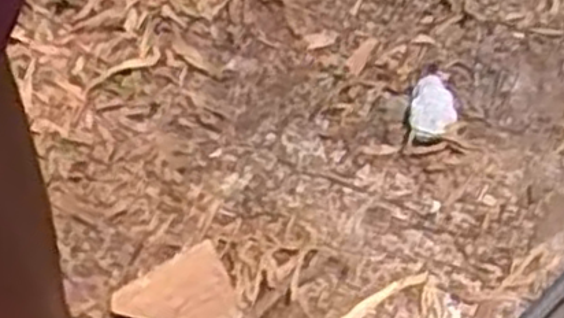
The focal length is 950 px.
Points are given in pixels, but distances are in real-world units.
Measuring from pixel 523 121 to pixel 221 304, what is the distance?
0.238 m

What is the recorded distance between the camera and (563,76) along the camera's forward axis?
2.158 ft

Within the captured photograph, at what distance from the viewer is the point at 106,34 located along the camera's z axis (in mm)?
686

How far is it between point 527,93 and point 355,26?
5.20 inches

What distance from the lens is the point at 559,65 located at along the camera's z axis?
26.01 inches

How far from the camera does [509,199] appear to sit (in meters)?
0.610

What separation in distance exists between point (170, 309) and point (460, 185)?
203mm

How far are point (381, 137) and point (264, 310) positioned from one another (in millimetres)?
144

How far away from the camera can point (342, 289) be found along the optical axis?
58.7cm

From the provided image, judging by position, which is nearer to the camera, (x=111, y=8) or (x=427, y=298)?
(x=427, y=298)

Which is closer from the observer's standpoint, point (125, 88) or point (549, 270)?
point (549, 270)

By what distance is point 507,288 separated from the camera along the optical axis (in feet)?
1.908

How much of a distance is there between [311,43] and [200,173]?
0.414 feet

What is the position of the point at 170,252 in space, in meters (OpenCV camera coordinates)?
(-0.071, 0.060, 0.612)

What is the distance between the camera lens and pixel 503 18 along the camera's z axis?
68.4 cm

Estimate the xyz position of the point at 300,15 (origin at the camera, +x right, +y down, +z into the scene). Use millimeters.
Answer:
(14, -102, 686)

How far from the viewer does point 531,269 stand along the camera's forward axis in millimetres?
582

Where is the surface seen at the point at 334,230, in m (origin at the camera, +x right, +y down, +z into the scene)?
(0.034, 0.046, 0.602)

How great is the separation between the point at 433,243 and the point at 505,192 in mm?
59

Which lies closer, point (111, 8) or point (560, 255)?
point (560, 255)

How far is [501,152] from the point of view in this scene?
62.9 cm
